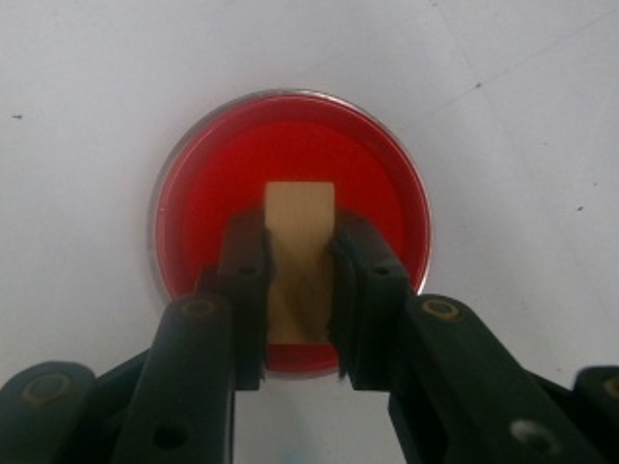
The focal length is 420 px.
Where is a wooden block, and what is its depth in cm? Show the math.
Location: (298, 202)
Edges: (299, 182), (299, 343)
Size in the image = 343 − 182 = 161 px
Real size ≈ 3.5 cm
Distance from the camera = focal length × real size / size in the image = 420 × 3.5 / 161 = 9.1 cm
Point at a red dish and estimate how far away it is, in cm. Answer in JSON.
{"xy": [279, 136], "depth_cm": 11.8}
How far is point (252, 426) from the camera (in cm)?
12.7
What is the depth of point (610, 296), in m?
0.140
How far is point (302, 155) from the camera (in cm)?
11.9
